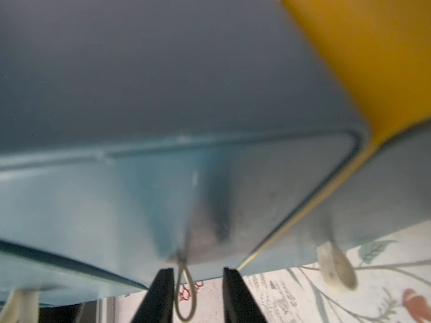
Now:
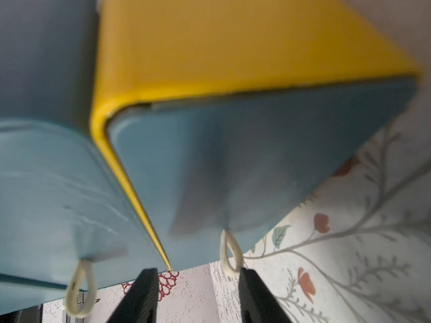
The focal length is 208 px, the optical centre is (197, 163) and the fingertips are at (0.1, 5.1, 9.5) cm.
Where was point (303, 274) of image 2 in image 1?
[414, 297]
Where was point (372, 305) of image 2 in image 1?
out of view
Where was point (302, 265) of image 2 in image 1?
[413, 286]
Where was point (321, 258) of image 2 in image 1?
out of view
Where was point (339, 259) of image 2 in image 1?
out of view
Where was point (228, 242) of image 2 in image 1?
[334, 256]
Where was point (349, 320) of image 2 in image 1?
out of view
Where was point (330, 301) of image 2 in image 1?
out of view
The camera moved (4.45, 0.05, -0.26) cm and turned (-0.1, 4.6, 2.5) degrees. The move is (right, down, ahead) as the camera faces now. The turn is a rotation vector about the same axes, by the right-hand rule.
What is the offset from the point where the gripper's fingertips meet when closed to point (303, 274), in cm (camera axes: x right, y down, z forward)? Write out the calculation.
In image 1: (414, 297)
Lens distortion: small
Without the rotation = (414, 297) rotated by (0.1, -4.6, -2.5) degrees = (387, 278)
Parallax in x = 387 − 303 = 84 px
Pixels from centre = 387 − 197 = 190 px
Depth = (focal length × move right − pixels from centre × move ahead) ÷ parallax = (208 × 4.45 − 190 × (-0.26)) ÷ 84 = (925.6 − (-49.4)) ÷ 84 = 975 ÷ 84 = 11.6 cm
Right of the camera ≈ 5.9 cm
Down from the camera ≈ 5.8 cm
Offset = (right, down, depth) − fingertips = (5.9, 5.8, 11.6) − (0.1, 5.1, 9.5) = (5.8, 0.7, 2.1) cm
Between the fingers? no
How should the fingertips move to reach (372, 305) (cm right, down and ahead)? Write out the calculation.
In image 1: out of view, so can't triangulate
Estimated depth ≈ 7.6 cm
Right of the camera ≈ 6.4 cm
Down from the camera ≈ 4.9 cm
Offset = (right, down, depth) − fingertips = (6.4, 4.9, 7.6) − (0.1, 5.1, 9.5) = (6.3, -0.2, -1.9) cm
Between the fingers? no
